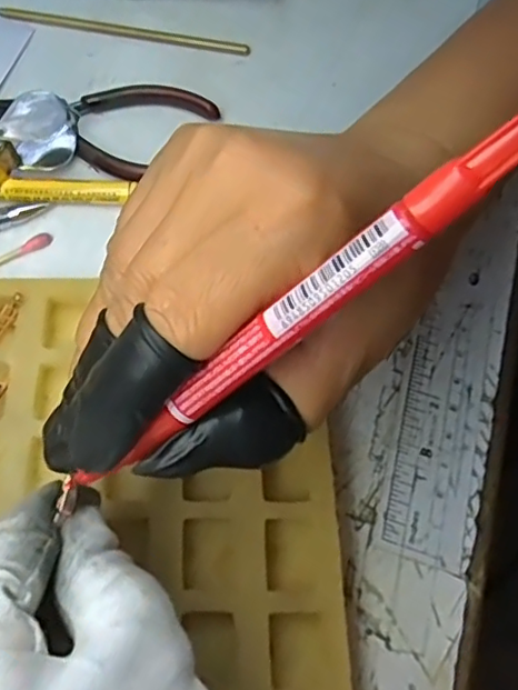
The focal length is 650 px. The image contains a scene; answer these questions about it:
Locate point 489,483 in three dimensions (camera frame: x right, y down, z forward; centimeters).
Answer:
(7.6, 4.3, 24.9)

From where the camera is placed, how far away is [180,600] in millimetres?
219

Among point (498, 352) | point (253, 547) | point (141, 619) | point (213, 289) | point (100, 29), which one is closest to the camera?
point (213, 289)

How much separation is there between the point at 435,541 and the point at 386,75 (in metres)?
0.19

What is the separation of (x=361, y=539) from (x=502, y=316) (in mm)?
97

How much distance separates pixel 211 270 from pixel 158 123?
0.17 m

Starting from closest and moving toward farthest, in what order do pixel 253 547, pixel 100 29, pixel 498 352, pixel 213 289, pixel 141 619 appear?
1. pixel 213 289
2. pixel 141 619
3. pixel 253 547
4. pixel 498 352
5. pixel 100 29

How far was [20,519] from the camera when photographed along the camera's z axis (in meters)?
0.17

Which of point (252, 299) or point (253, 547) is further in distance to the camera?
point (253, 547)

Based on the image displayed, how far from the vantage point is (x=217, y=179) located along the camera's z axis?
14.7 cm

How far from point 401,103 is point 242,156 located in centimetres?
9.0

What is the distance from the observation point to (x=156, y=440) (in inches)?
6.20

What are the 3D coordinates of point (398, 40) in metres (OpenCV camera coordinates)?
(0.067, -0.145, 0.299)

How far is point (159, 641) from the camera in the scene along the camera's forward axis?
0.16 metres

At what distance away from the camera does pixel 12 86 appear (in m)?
0.28

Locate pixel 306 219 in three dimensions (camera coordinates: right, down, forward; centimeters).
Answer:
(1.0, -2.7, 13.8)

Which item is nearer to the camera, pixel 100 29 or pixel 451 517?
pixel 451 517

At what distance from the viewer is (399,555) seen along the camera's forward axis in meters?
0.24

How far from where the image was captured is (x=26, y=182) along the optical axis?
0.26 m

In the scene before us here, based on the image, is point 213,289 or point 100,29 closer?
point 213,289

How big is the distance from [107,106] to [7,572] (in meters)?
0.20

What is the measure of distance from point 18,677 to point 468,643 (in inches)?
5.87

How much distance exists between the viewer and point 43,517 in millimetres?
168
